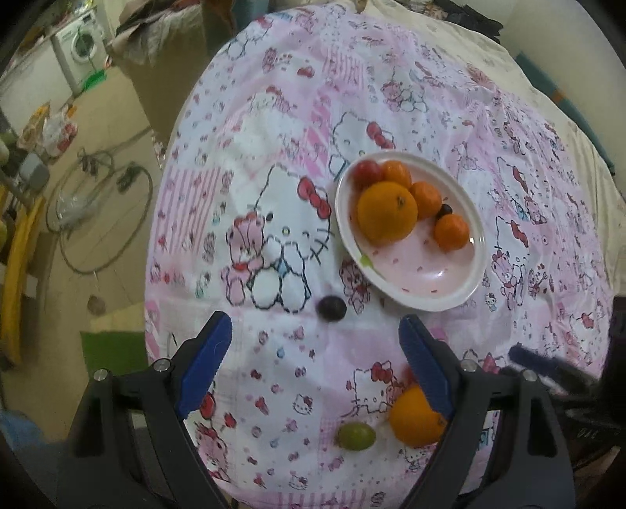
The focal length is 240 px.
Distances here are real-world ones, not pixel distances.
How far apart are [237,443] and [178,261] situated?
184 millimetres

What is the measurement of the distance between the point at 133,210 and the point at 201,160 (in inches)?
28.07

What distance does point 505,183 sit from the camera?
12.90 inches

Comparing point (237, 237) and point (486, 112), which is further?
point (486, 112)

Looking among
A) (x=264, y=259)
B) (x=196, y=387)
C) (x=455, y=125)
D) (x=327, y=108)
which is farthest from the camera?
(x=455, y=125)

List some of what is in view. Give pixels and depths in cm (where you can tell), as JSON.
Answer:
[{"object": "dark grape", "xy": [445, 210], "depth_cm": 26.3}, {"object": "green grape", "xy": [356, 435], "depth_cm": 15.3}, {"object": "red tomato", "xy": [367, 172], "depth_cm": 23.7}, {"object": "white plate", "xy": [425, 304], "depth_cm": 21.0}, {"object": "cloth-covered table", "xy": [274, 118], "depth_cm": 25.2}, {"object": "washing machine", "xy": [80, 47]}]

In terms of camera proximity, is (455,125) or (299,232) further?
(455,125)

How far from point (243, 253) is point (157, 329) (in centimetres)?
13.7

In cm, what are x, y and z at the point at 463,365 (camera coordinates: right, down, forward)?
(5.3, 4.1, 6.7)

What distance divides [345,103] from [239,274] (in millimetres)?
290

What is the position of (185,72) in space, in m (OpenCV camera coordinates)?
(-0.349, -0.482, 0.446)

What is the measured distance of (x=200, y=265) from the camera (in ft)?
0.68

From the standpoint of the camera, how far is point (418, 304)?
0.21m

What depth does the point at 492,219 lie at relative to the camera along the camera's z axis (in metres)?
0.28

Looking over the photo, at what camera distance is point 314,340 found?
195 mm

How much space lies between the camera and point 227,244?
20.8 centimetres

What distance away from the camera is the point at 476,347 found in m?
0.22

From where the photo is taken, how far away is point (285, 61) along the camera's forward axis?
0.30 meters
